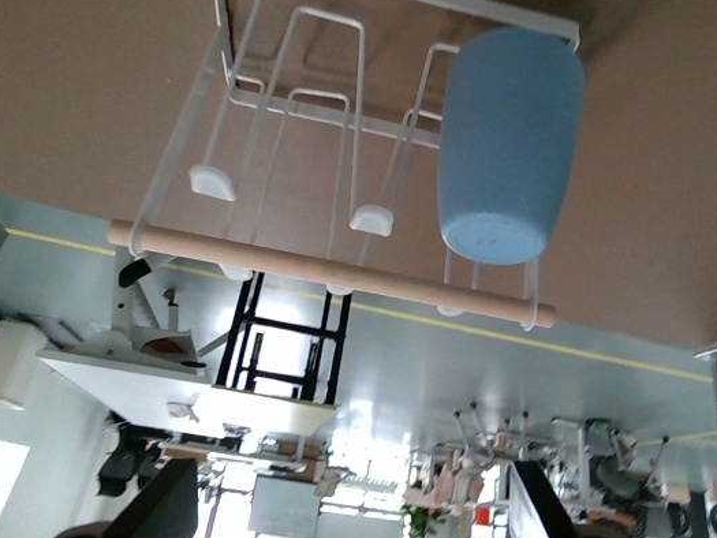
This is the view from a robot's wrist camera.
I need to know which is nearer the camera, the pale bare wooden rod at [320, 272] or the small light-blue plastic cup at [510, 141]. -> small light-blue plastic cup
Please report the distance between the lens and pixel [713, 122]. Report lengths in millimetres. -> 368
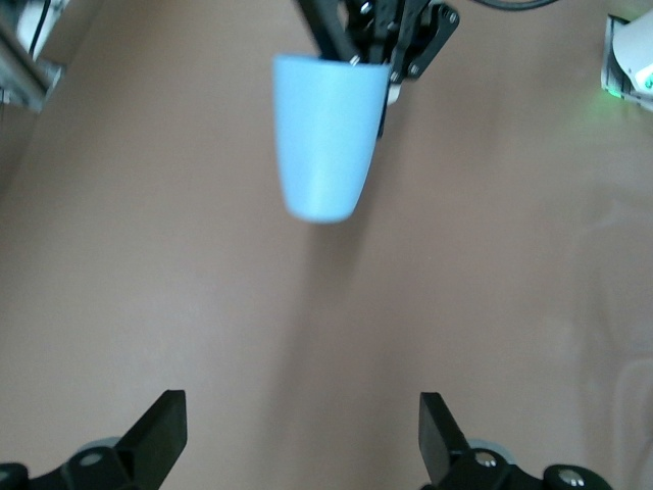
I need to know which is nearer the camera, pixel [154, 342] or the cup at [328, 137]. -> cup at [328, 137]
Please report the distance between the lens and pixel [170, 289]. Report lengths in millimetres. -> 529
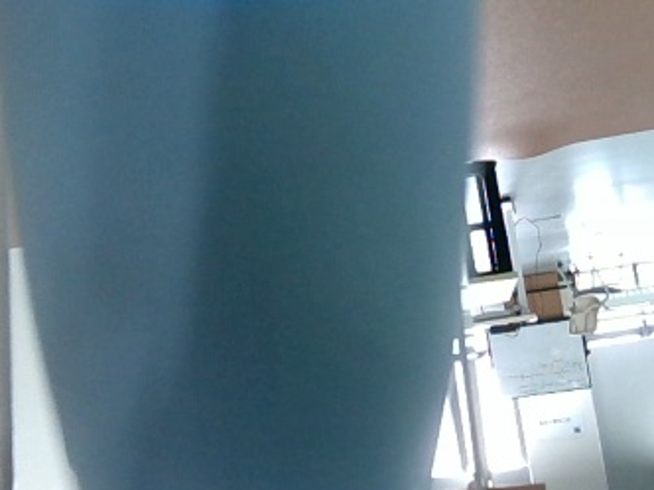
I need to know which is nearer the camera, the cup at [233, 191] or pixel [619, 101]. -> cup at [233, 191]
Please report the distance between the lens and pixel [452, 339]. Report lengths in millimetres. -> 152
